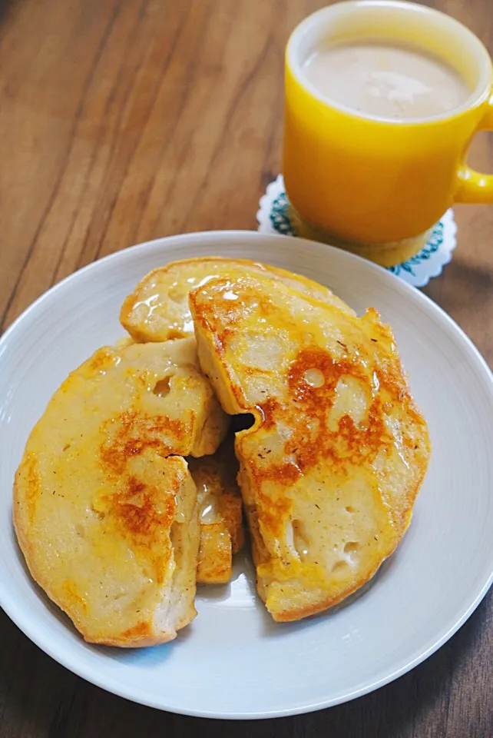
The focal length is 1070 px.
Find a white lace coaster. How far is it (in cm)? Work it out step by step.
Pixel: (405, 270)
Edge pixels: (259, 207), (450, 259)
Apparent size = √((450 − 259)² + (259 − 207)²) = 198 px
Physical size ≈ 9.8 cm
Distance from the camera = focal length × physical size / apparent size = 1070 × 9.8 / 198 = 53.0 cm
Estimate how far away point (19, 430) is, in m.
0.433
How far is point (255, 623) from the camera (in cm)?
39.9
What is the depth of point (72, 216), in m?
0.533
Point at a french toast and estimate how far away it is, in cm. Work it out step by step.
Pixel: (312, 434)
Edge pixels: (266, 274), (349, 594)
Apparent size = √((349 − 266)² + (594 − 274)²) = 331 px
Physical size ≈ 12.5 cm
Distance from the camera = focal length × physical size / apparent size = 1070 × 12.5 / 331 = 40.4 cm
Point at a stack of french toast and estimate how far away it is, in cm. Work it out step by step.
Pixel: (198, 476)
Edge pixels: (29, 565), (395, 353)
Apparent size = √((395 − 29)² + (565 − 353)²) = 423 px
Physical size ≈ 16.0 cm
Distance from the camera = focal length × physical size / apparent size = 1070 × 16.0 / 423 = 40.5 cm
